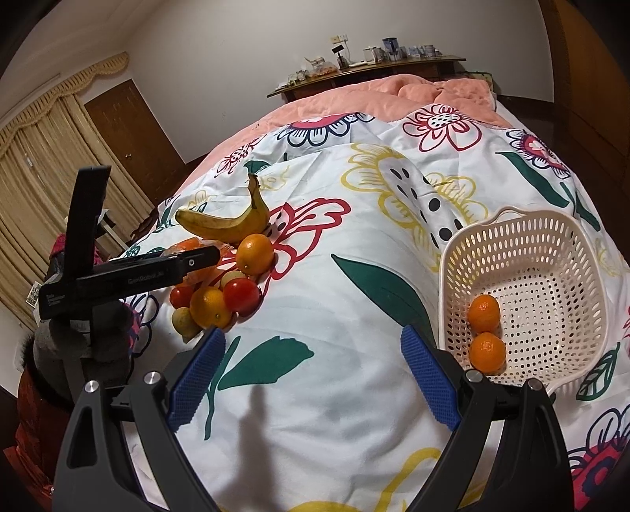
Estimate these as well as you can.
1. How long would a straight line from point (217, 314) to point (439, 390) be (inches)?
6.7
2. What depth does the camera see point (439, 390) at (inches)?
2.8
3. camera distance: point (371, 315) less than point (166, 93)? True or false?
true
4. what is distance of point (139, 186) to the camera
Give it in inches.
109.2
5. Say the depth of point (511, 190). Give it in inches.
10.1
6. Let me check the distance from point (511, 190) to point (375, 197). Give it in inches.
9.1
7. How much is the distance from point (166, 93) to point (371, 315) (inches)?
162.8
